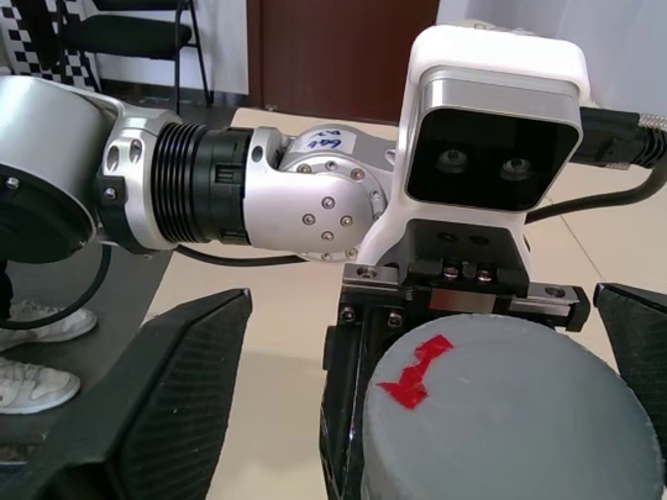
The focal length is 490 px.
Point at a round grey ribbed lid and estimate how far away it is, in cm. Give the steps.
Location: (525, 452)
Edge pixels: (363, 434), (654, 434)
Apparent span = 654 - 363 = 291 px
Actual span ≈ 4.5 cm
Depth = focal length × actual span / apparent span = 490 × 4.5 / 291 = 7.6 cm
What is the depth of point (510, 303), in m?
0.13
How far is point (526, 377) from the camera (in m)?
0.08
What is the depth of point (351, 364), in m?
0.13
